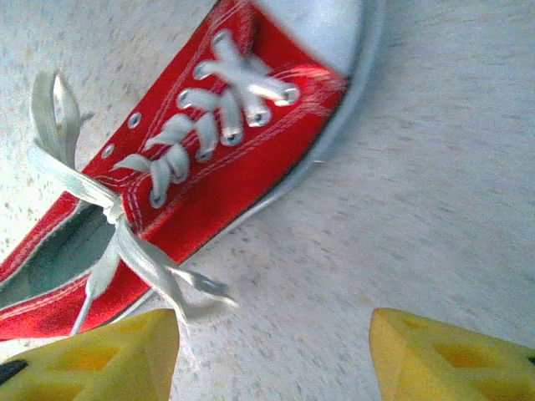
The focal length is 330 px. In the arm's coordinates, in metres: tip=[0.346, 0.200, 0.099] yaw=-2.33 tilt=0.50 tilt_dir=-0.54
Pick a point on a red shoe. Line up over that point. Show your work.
Red shoe: pixel (192, 164)
Going straight down, the gripper lands at: (292, 268)
Offset right in the picture ≈ -0.041 m
Offset up in the picture ≈ 0.053 m
Picture right, in the arm's axes = (cos(yaw), sin(yaw)) = (cos(-2.33), sin(-2.33)) = (-0.688, -0.725)
Picture up, in the arm's axes = (-sin(yaw), cos(yaw)) = (0.725, -0.688)
Move = offset right × picture right + offset up × picture up = -0.041 × (-0.688, -0.725) + 0.053 × (0.725, -0.688) = (0.067, -0.007) m
Goal = tip + move = (0.346, 0.200) + (0.067, -0.007) = (0.413, 0.193) m
Distance to move = √(0.067² + (-0.007)²) = 0.067 m
Lined up before the move (within 0.02 m)? 0.067 ≥ 0.02, so no
